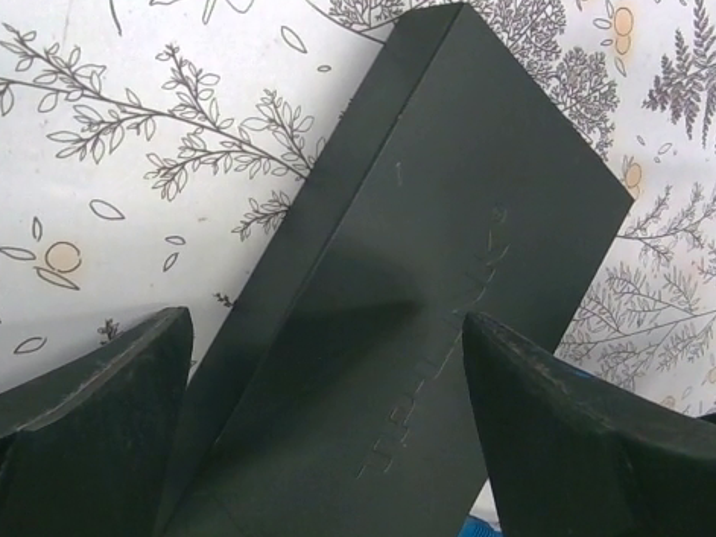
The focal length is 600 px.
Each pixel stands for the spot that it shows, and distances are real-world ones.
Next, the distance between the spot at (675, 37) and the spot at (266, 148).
Approximately 181 mm.
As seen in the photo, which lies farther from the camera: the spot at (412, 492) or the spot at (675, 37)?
The spot at (675, 37).
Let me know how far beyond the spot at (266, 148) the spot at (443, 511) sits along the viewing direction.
Approximately 36 mm.
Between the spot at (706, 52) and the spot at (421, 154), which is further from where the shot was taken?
The spot at (706, 52).
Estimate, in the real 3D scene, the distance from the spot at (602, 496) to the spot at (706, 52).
Approximately 240 mm.
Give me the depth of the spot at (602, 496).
Approximately 75 mm.
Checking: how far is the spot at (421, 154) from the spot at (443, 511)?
Approximately 111 mm.
